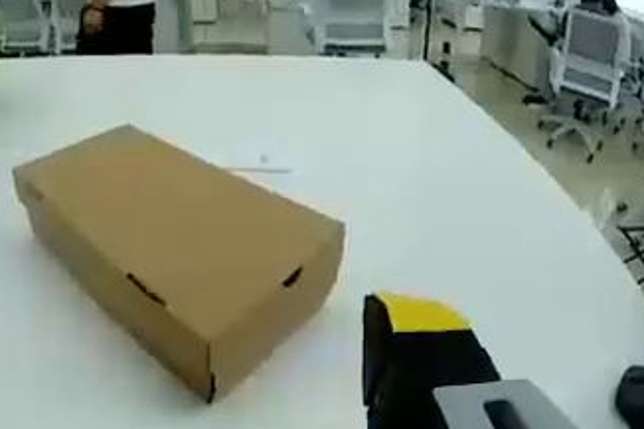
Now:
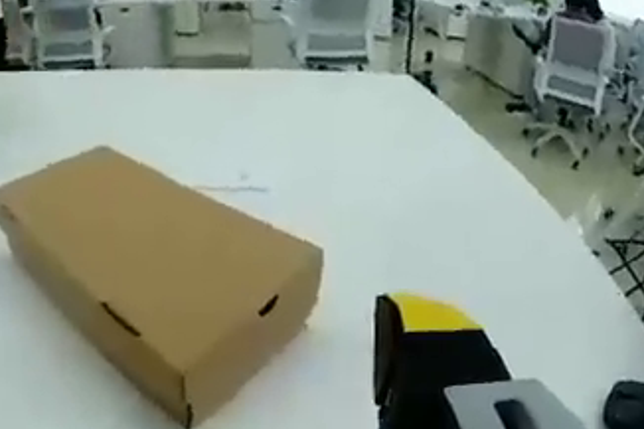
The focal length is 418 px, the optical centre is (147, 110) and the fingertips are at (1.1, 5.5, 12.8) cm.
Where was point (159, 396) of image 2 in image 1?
[181, 368]
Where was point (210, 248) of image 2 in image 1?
[235, 221]
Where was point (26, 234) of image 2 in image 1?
[50, 210]
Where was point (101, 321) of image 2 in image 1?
[126, 293]
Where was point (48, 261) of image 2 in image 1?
[72, 236]
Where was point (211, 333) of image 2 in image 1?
[238, 303]
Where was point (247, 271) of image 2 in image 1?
[272, 244]
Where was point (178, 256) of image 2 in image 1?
[204, 228]
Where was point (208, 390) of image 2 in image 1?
[232, 361]
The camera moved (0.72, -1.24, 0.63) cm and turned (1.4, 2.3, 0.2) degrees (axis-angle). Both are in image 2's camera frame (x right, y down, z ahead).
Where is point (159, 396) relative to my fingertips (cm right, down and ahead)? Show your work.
Same point in image 1: (181, 368)
Lens distortion: too large to triangulate
Depth by eye: about 25.0 cm
Right of the camera: about 0.8 cm
Down from the camera: about 20.6 cm
Offset = (right, down, depth) - fingertips = (0.8, 20.6, 25.0) - (1.1, 5.5, 12.8) = (-0.3, 15.1, 12.2) cm
Is that point where the fingertips would close? no
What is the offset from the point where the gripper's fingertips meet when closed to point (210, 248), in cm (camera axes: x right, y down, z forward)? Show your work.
Same point in image 1: (235, 221)
Lens distortion: too large to triangulate
Depth by eye: about 31.0 cm
Right of the camera: about 4.9 cm
Down from the camera: about 10.7 cm
Offset = (right, down, depth) - fingertips = (4.9, 10.7, 31.0) - (1.1, 5.5, 12.8) = (3.8, 5.2, 18.2) cm
Is that point where the fingertips would close? no
